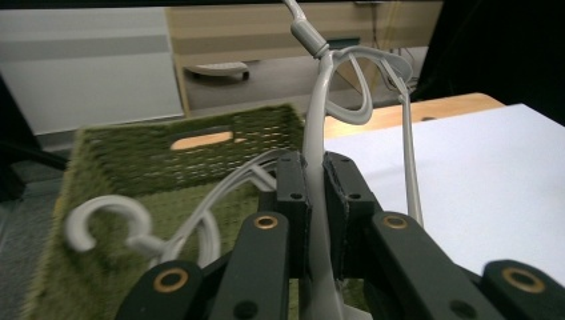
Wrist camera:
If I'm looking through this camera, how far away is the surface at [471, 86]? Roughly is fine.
Close to 149 centimetres.
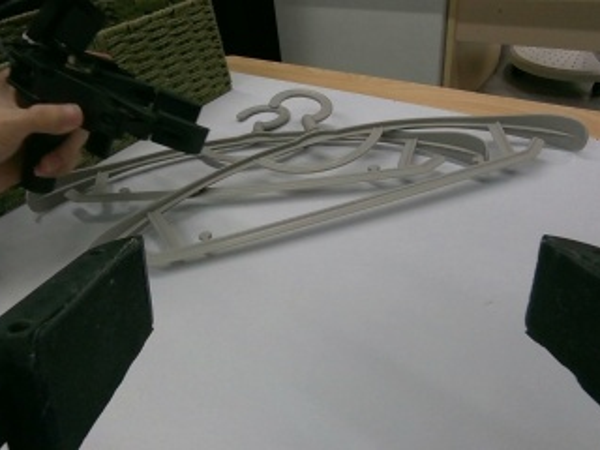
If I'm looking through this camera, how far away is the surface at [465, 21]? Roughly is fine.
Close to 133 centimetres.
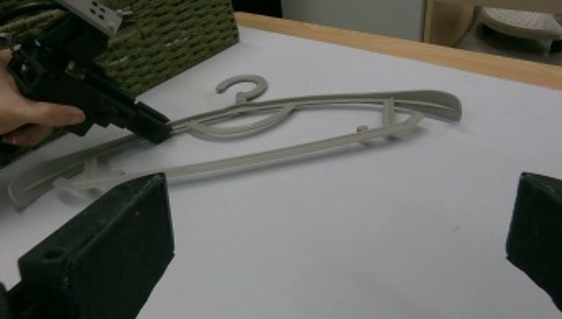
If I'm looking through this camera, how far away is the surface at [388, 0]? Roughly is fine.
Close to 144 centimetres.
